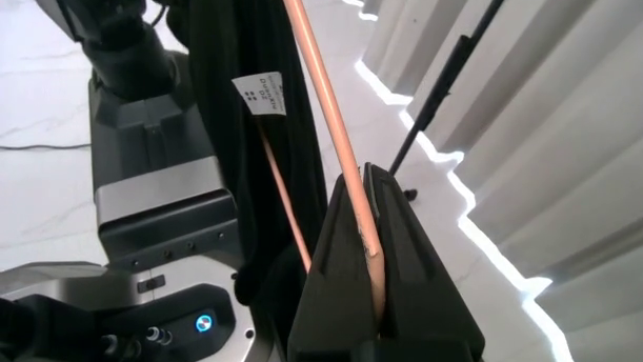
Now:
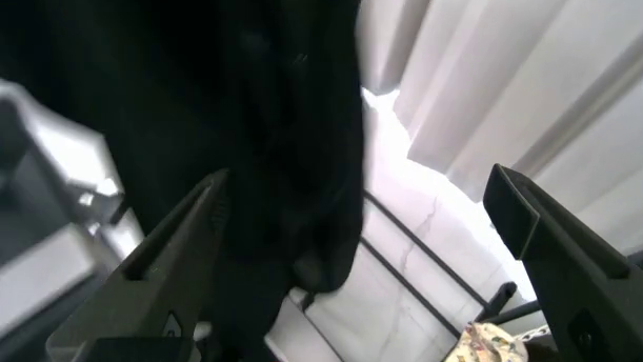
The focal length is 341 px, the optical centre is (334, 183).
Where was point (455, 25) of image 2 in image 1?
[537, 112]
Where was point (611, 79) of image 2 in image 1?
out of view
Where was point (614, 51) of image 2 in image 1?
out of view
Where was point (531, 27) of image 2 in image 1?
[609, 133]
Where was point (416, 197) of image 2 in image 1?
[452, 257]
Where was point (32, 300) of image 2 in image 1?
[176, 195]
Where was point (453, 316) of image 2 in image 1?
out of view
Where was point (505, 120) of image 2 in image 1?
[561, 210]
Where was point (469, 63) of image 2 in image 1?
[541, 149]
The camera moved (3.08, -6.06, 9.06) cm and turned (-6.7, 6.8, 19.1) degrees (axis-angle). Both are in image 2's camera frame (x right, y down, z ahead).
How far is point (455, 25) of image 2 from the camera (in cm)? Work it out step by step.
In image 1: (537, 112)
Lens distortion: small
Corrected for the turn = (537, 112) rotated by (6.7, -6.8, -19.1) degrees = (454, 19)
Parallax in y = 19 - 25 = -6 px, too small to triangulate
Depth by eye: about 90.0 cm
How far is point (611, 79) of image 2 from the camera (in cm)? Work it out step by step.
In image 1: out of view, so can't triangulate
Depth by eye: about 71.0 cm
